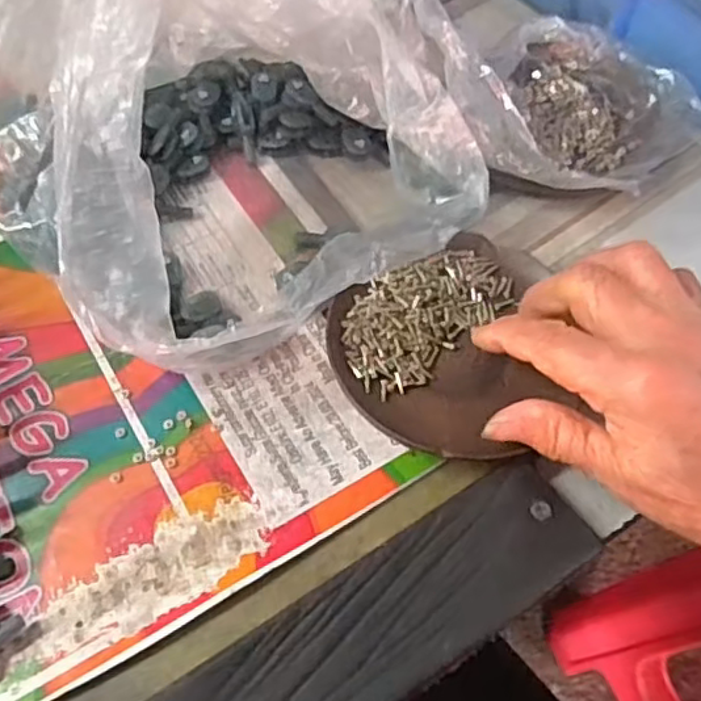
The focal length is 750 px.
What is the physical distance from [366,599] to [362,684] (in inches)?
1.16

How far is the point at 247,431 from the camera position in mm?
325

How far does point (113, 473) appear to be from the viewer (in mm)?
312

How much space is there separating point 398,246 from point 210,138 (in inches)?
4.96

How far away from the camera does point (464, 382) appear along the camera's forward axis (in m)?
0.34

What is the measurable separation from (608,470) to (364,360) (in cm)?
10.8

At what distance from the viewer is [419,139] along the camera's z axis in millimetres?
378

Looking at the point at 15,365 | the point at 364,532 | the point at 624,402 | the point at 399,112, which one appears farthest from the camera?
the point at 399,112

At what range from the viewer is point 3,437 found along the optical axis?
32.0 centimetres

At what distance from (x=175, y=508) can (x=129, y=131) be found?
0.17 metres

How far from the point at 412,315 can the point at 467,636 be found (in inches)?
5.43

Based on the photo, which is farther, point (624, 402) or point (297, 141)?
point (297, 141)

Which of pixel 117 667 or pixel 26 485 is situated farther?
pixel 26 485

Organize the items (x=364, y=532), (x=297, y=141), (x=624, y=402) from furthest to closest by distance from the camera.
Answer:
1. (x=297, y=141)
2. (x=364, y=532)
3. (x=624, y=402)

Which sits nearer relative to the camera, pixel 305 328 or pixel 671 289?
pixel 671 289

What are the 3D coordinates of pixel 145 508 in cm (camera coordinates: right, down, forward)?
(-8.6, 6.6, 30.6)

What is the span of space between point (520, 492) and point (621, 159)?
19.5cm

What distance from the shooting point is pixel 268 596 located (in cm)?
29.0

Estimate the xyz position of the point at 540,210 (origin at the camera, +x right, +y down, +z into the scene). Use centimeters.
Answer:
(9.8, -7.3, 39.6)

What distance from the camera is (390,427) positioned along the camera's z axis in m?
0.31

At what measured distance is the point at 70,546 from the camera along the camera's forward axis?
11.69 inches

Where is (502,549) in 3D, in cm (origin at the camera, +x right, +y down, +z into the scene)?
(5.8, 7.7, 29.4)

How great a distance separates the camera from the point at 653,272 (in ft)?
0.97
